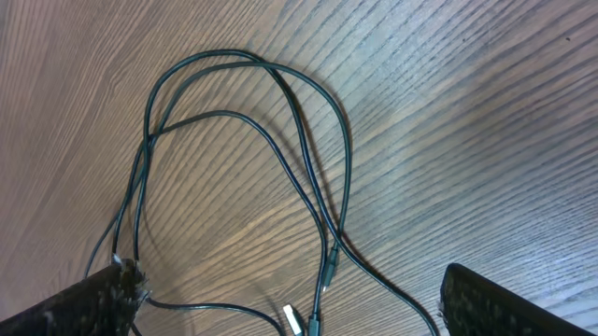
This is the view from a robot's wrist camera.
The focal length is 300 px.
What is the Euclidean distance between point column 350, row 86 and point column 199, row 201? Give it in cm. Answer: Approximately 19.4 centimetres.
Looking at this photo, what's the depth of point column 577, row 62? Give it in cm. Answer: Approximately 17.0 centimetres.
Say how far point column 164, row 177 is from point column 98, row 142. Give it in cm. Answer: Approximately 10.3 centimetres.
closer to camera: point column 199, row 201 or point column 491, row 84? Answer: Point column 491, row 84.
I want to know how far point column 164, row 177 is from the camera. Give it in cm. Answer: Approximately 32.7 centimetres.
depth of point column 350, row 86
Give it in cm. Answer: Approximately 22.3 centimetres.
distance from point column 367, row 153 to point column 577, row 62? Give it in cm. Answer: Approximately 13.1 centimetres.
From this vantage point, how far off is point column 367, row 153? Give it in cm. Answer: Approximately 23.2 centimetres.
